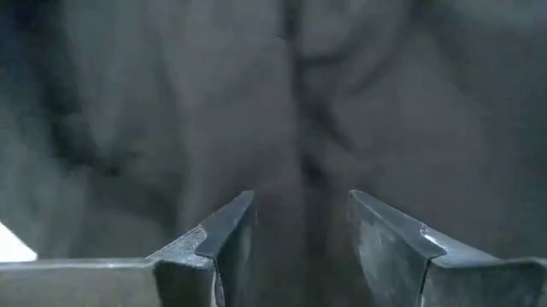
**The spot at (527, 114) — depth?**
Roughly 5 in

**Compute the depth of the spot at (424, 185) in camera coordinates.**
Roughly 6 in

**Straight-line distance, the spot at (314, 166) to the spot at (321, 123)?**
Roughly 1 in

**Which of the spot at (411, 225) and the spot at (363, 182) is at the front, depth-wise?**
The spot at (411, 225)

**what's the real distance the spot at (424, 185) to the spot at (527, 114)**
Roughly 2 in

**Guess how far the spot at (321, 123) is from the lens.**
Roughly 6 in

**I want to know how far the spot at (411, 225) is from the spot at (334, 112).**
Roughly 4 in

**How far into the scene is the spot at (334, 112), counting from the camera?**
Roughly 6 in

